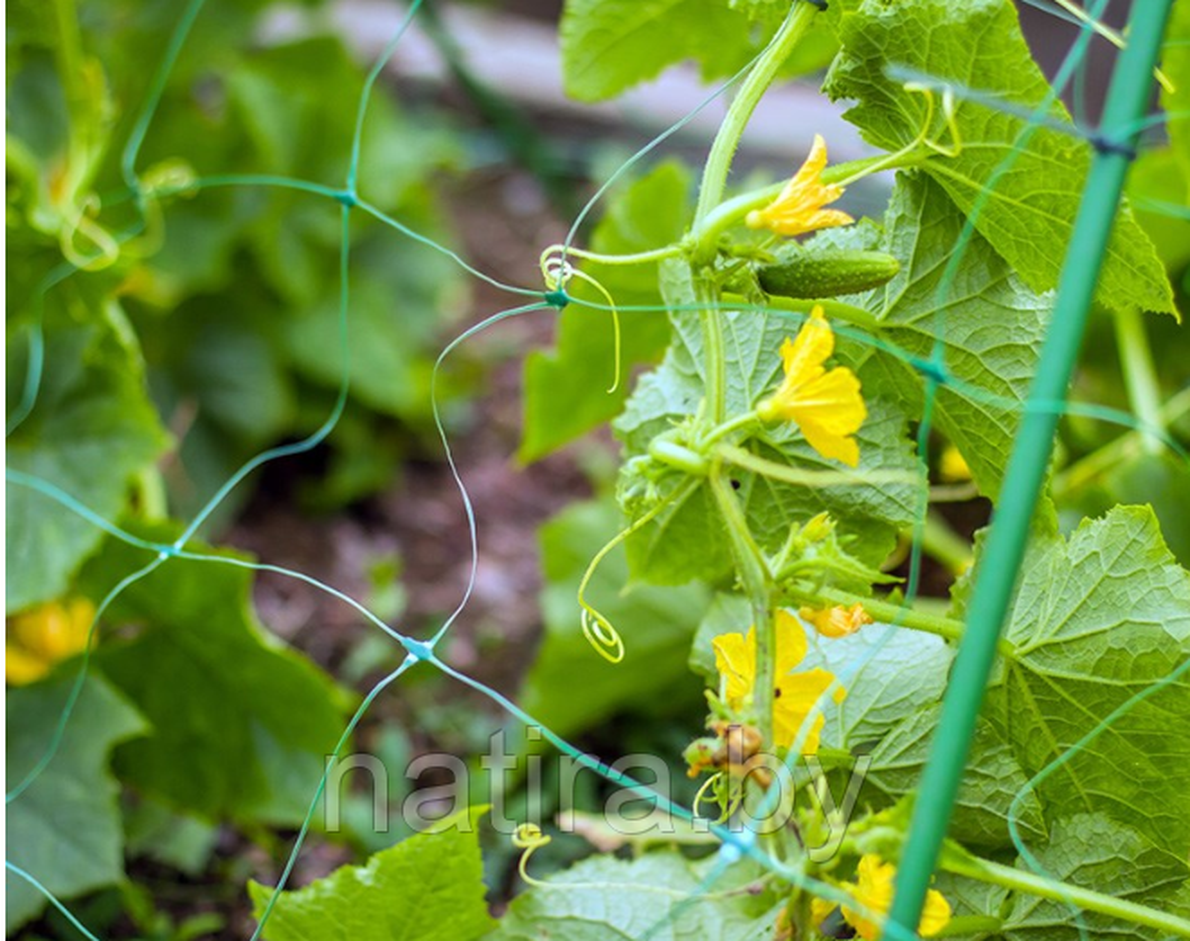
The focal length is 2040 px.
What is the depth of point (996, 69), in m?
0.669
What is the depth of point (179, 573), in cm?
95.2
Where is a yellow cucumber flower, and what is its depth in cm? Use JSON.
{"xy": [818, 393], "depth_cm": 62.9}
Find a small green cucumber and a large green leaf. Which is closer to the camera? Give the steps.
Small green cucumber: at (827, 274), depth ≈ 67.2 cm
Large green leaf: at (782, 443), depth ≈ 74.5 cm
Comparison: 67.2 < 74.5
Closer to the camera: small green cucumber
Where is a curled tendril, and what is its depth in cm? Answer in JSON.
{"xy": [558, 283], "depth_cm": 69.9}
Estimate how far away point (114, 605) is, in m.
0.994
